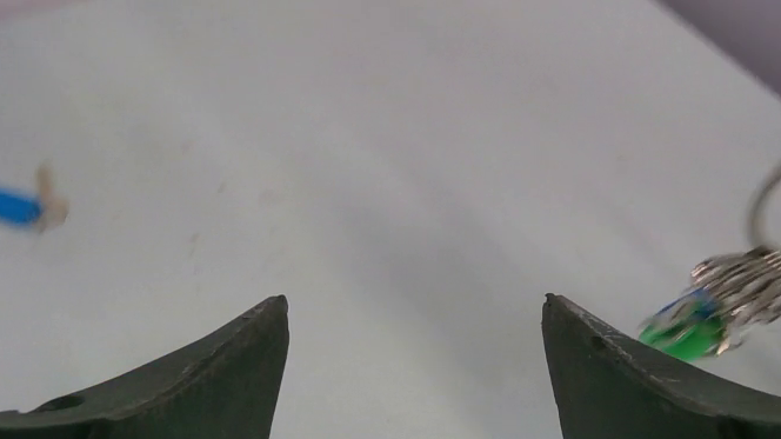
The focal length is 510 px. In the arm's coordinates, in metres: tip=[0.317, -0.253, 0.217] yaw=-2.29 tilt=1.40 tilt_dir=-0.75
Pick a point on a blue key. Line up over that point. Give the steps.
Blue key: pixel (4, 204)
Going straight down, the gripper lands at: (361, 436)
Gap right in the image ≈ -0.260 m
Gap up in the image ≈ 0.143 m
Image right, in the arm's axes = (cos(yaw), sin(yaw)) = (cos(-2.29), sin(-2.29)) = (-0.659, -0.752)
Image up, in the arm's axes = (-sin(yaw), cos(yaw)) = (0.752, -0.659)
Move = gap right × image right + gap up × image up = -0.260 × (-0.659, -0.752) + 0.143 × (0.752, -0.659) = (0.279, 0.101) m
Goal = tip + move = (0.317, -0.253) + (0.279, 0.101) = (0.596, -0.152) m
Distance to move = √(0.279² + 0.101²) = 0.297 m
Lined up before the move (within 0.02 m)? 0.297 ≥ 0.02, so no
